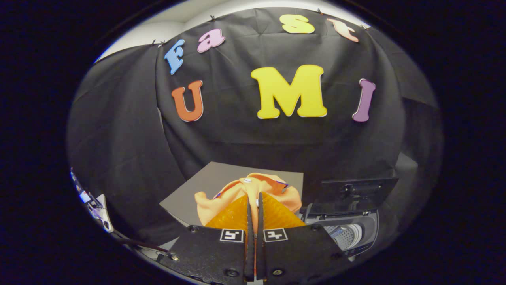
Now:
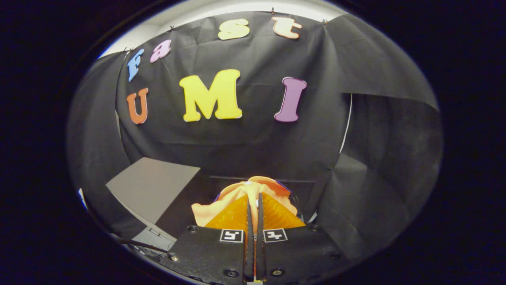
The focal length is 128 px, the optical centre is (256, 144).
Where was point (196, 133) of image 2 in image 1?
[269, 132]
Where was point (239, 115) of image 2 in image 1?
[324, 114]
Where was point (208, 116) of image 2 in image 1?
[289, 113]
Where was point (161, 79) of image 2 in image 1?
[221, 71]
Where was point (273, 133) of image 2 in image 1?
[347, 133]
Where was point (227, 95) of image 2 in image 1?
[311, 92]
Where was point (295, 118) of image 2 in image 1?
[367, 118]
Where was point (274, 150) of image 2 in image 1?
[348, 150]
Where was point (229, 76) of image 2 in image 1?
[312, 72]
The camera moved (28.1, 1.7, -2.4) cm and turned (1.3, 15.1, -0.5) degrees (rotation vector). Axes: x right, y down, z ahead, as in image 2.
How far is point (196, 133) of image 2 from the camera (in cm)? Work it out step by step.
In image 1: (269, 132)
Lens distortion: too large to triangulate
Depth by eye ≈ 73.8 cm
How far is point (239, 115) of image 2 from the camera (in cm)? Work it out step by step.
In image 1: (324, 114)
Lens distortion: too large to triangulate
Depth by eye ≈ 68.4 cm
